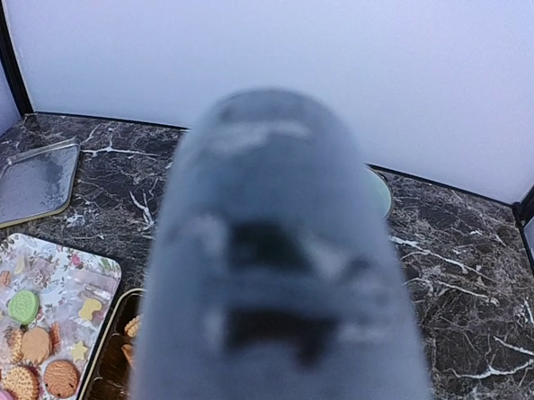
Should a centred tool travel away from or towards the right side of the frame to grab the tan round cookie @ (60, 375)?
away from
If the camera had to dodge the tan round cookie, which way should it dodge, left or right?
right
